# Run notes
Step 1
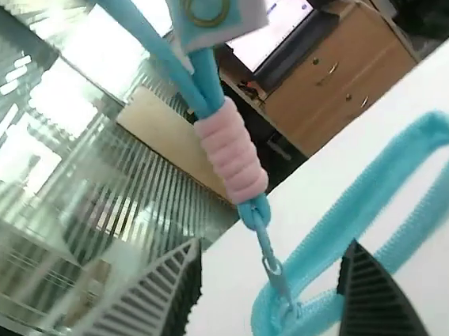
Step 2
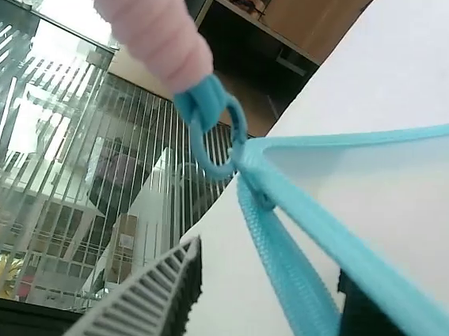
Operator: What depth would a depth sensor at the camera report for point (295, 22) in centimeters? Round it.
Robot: about 114 centimetres
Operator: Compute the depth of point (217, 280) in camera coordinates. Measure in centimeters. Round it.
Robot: about 53 centimetres
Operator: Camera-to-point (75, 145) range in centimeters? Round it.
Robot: about 81 centimetres
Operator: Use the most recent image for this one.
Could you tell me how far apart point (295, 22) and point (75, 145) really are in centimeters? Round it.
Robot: about 77 centimetres
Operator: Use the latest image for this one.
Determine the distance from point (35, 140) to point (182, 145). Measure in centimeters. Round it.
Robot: about 38 centimetres
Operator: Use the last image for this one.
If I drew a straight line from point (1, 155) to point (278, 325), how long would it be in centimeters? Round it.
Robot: about 61 centimetres
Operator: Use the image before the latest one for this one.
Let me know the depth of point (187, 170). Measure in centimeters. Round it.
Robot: about 124 centimetres
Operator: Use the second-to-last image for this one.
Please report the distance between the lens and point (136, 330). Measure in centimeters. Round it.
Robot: about 9 centimetres
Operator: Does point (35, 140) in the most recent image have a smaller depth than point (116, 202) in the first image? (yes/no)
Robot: yes
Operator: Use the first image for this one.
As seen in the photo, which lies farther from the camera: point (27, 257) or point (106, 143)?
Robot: point (106, 143)
